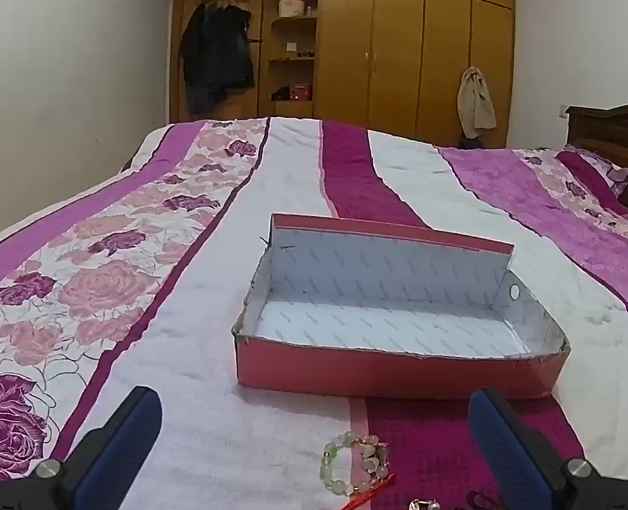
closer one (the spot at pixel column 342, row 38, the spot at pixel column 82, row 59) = spot at pixel column 82, row 59
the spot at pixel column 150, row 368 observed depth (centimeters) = 25.6
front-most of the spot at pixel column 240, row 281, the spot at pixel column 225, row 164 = spot at pixel column 240, row 281
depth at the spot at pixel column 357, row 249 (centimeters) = 37.4
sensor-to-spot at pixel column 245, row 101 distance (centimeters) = 298.8
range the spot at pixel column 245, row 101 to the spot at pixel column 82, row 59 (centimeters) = 156.8
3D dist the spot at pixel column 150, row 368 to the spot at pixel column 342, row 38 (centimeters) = 271.1
